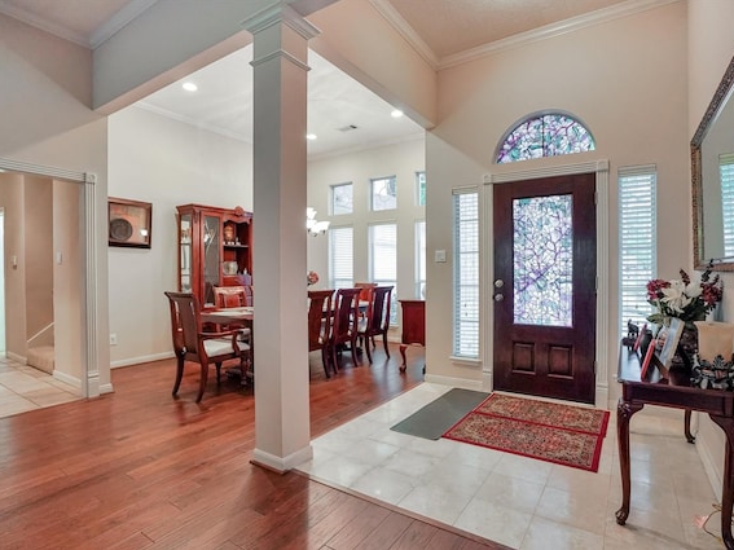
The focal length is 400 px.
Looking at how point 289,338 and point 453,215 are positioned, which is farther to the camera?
point 453,215

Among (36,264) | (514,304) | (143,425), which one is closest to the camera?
(143,425)

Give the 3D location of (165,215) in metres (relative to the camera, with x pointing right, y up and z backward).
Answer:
(-2.68, 0.79, -5.45)

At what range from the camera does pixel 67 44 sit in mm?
3618

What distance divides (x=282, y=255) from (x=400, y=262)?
4204 mm

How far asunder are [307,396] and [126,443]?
1340mm

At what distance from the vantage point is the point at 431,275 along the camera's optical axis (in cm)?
412

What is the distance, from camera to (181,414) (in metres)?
3.29

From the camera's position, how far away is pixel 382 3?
3.13 metres

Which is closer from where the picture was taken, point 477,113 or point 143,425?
point 143,425

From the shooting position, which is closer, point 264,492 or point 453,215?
point 264,492

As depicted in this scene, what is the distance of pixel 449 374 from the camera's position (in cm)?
404

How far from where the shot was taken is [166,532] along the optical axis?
1812mm

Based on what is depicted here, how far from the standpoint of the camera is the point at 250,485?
7.16 ft

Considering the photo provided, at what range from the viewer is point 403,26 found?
3406 mm

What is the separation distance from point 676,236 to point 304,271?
2.77m

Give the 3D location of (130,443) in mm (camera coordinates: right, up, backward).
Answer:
(-1591, -1133, -2764)

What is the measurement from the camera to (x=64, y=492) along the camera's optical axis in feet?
7.11

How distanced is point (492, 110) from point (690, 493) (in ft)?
10.5

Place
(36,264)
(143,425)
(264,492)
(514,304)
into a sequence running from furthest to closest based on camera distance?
(36,264), (514,304), (143,425), (264,492)

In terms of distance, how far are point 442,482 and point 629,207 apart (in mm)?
2568

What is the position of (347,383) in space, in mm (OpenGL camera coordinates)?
(-195, -1118, -4149)

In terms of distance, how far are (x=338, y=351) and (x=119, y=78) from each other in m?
3.54
